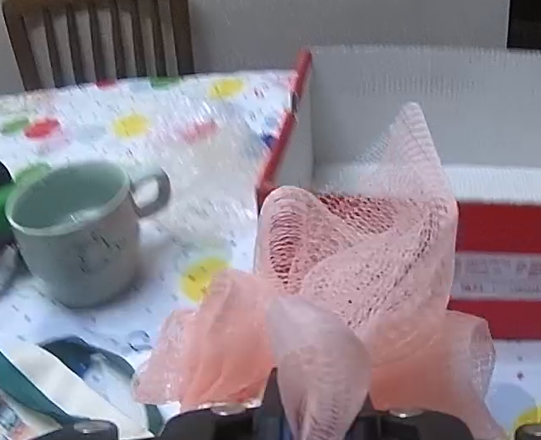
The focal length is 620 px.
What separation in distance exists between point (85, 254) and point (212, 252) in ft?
0.348

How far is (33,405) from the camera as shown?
32.0 cm

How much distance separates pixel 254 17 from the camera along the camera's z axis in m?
1.361

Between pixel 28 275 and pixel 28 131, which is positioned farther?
pixel 28 131

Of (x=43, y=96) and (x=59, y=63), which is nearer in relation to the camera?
(x=43, y=96)

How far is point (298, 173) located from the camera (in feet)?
1.439

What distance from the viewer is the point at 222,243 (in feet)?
1.543

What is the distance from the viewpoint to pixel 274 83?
0.694 metres

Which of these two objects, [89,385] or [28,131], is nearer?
[89,385]

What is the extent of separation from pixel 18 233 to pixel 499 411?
314 millimetres

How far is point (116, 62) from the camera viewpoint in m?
1.381

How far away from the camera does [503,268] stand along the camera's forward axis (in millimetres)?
324

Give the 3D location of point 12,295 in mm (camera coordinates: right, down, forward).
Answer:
(-196, 55, 442)

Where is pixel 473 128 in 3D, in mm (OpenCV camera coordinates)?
(168, -78, 499)

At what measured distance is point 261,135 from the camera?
601mm

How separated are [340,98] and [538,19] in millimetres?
2877

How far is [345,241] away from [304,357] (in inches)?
1.87

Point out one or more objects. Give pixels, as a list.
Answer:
- pink mesh sponge (356,269)
